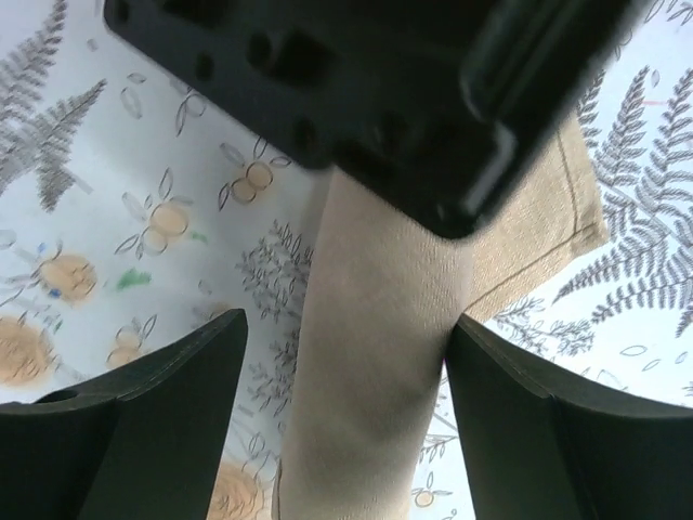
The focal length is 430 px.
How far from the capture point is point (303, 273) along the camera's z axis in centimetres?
16.6

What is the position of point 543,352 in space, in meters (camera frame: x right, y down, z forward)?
(0.088, 0.039, 0.189)

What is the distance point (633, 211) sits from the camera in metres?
0.175

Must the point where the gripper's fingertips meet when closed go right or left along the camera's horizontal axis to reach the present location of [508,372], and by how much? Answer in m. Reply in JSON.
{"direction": "right", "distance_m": 0.035}

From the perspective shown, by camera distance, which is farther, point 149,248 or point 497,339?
point 149,248

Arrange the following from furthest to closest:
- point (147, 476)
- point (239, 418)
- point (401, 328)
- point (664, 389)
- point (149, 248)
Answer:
point (664, 389) → point (239, 418) → point (149, 248) → point (401, 328) → point (147, 476)

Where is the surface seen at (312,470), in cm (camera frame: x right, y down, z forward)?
(-1.3, 7.5, 15.5)

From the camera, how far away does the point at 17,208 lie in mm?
148

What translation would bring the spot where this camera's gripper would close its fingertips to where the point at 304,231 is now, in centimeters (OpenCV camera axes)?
(-1.5, -3.2, 1.3)

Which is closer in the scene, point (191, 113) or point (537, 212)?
point (191, 113)

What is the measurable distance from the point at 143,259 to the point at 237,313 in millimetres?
47

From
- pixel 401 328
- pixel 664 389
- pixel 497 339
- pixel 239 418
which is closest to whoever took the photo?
pixel 497 339

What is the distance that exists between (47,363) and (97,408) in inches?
5.10

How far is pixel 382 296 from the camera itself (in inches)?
5.32

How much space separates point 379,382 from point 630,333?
12.9 centimetres

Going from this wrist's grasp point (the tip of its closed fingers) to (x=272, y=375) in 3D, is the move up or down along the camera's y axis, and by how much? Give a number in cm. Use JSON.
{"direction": "down", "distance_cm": 2.7}

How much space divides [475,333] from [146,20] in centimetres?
10.1

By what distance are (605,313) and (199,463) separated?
0.175 m

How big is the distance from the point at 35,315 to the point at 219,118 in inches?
4.03

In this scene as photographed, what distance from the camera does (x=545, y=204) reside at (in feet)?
0.554

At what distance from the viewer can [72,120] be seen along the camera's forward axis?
14.2cm

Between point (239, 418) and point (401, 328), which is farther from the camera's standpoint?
point (239, 418)

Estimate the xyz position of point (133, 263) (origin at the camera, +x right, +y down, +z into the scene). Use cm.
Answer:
(-8.0, 0.0, 15.8)

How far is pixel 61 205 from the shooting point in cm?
14.9

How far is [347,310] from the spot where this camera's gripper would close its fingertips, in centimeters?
1.1

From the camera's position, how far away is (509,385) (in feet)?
0.287

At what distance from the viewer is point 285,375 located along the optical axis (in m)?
0.178
